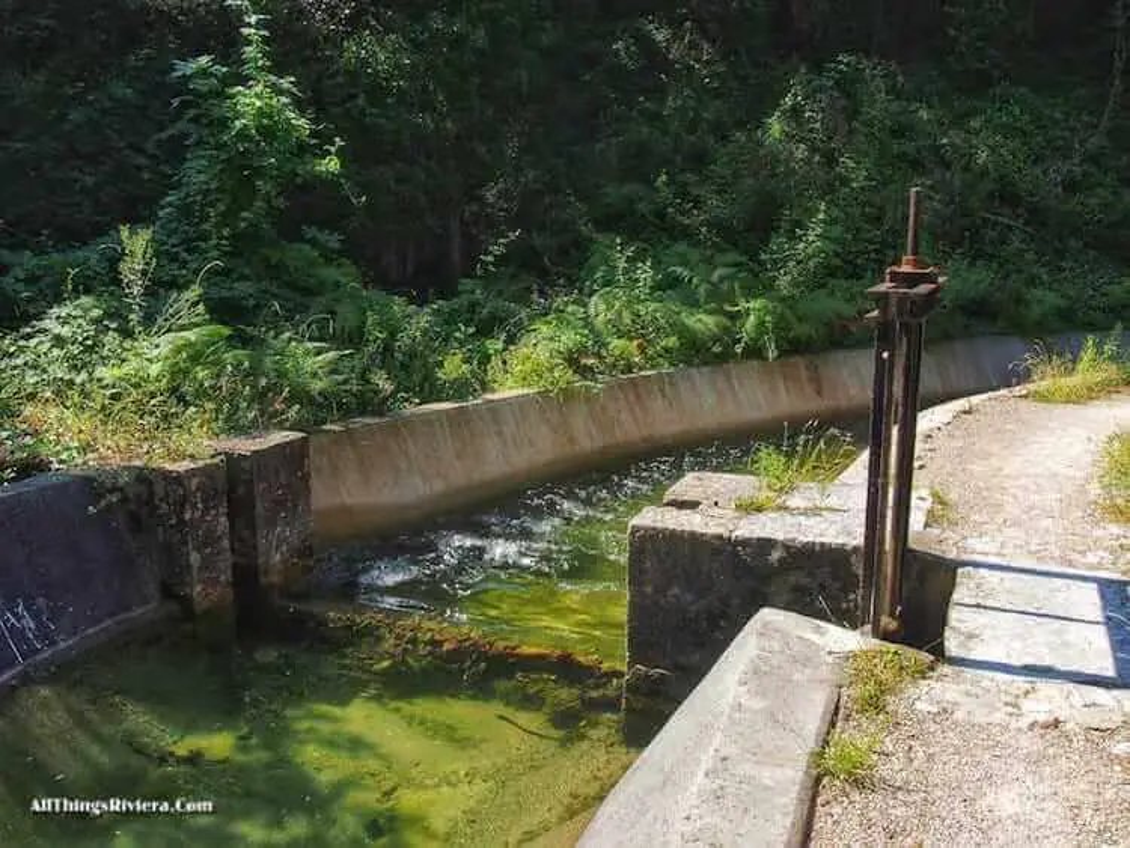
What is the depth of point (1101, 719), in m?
3.902
